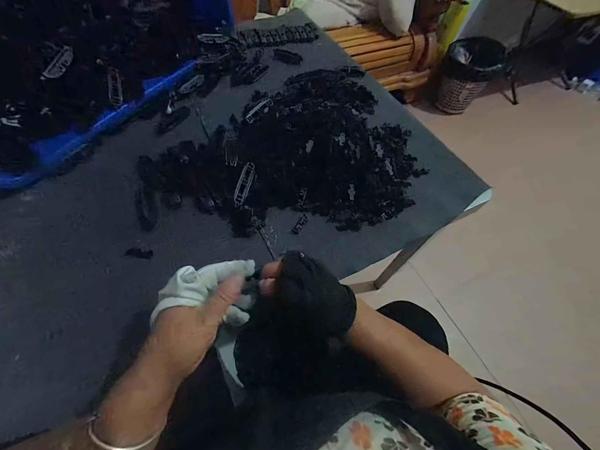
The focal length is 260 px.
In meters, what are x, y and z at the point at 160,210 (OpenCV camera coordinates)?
(-0.221, -0.023, 0.416)

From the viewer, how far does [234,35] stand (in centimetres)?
65.1

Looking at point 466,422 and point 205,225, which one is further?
point 205,225

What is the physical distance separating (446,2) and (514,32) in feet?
2.746

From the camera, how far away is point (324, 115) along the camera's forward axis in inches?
18.36

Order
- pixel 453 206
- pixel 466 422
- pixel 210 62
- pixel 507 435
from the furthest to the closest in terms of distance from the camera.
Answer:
pixel 210 62, pixel 453 206, pixel 466 422, pixel 507 435

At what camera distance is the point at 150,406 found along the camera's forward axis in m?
0.227

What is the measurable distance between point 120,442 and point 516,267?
734mm

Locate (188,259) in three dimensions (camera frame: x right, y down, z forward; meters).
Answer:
(-0.169, 0.052, 0.394)

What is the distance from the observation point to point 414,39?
1.234m

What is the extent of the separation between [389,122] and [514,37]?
185.1 centimetres

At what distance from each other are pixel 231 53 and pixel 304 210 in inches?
18.64

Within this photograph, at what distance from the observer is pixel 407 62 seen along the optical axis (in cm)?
127.2

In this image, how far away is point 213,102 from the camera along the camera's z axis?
0.572 m

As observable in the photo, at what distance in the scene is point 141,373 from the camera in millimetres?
221

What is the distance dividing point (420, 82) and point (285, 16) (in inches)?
33.86

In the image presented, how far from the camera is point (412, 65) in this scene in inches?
51.18

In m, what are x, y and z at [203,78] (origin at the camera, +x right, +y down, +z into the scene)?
(-0.217, -0.331, 0.588)

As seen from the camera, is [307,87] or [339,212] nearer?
[339,212]

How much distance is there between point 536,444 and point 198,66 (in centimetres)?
79.0

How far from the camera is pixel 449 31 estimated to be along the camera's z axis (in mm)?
1394

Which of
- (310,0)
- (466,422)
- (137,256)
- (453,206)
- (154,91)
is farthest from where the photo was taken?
(310,0)

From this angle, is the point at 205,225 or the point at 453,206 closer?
the point at 205,225
